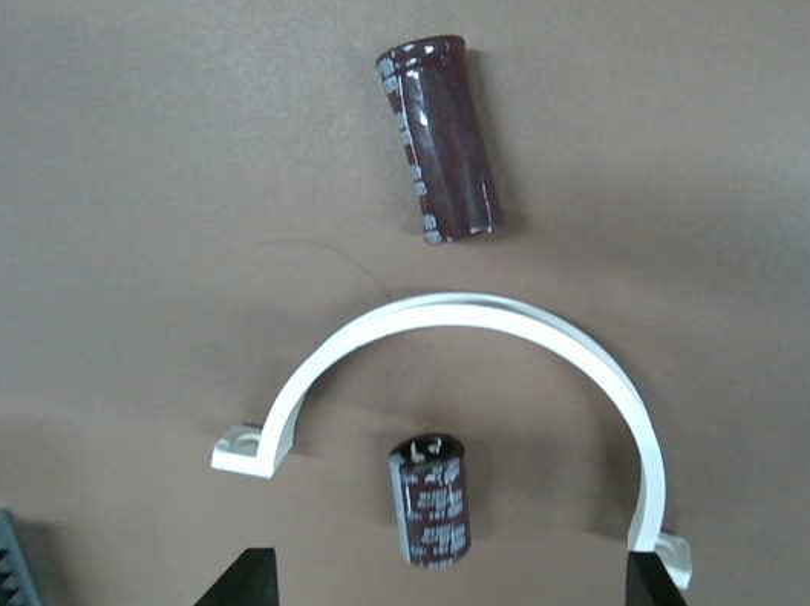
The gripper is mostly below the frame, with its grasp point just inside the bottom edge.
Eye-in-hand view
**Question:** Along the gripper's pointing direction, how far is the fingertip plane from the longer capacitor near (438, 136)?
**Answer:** Approx. 0.034 m.

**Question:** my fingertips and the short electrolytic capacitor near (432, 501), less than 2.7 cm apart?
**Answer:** No.

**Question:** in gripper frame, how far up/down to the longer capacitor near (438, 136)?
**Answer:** 0.130 m up.

